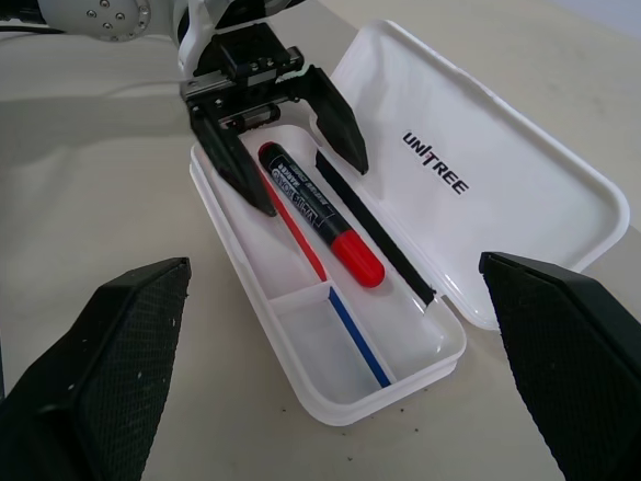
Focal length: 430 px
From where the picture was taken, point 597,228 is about 19.0 centimeters away.
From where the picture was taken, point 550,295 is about 7.8 centimeters away.
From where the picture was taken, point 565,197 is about 20.1 centimeters away.
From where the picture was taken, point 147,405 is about 7.4 centimeters away.
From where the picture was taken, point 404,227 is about 26.0 centimeters away.
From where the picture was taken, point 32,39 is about 38.3 centimeters away.
